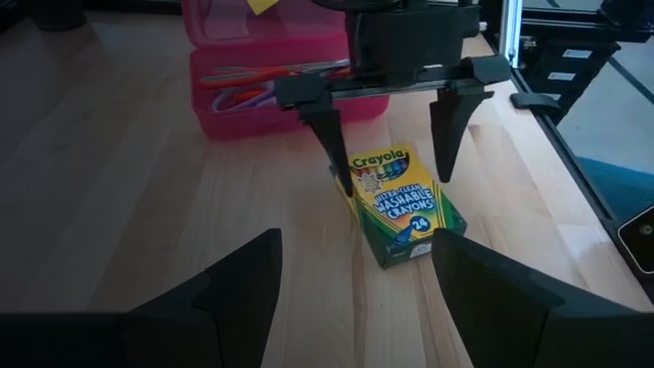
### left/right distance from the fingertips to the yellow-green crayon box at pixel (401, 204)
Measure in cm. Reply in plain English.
Looks like 4.7 centimeters to the right.

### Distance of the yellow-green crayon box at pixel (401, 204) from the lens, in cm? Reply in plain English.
Somewhere near 26.9 centimeters.

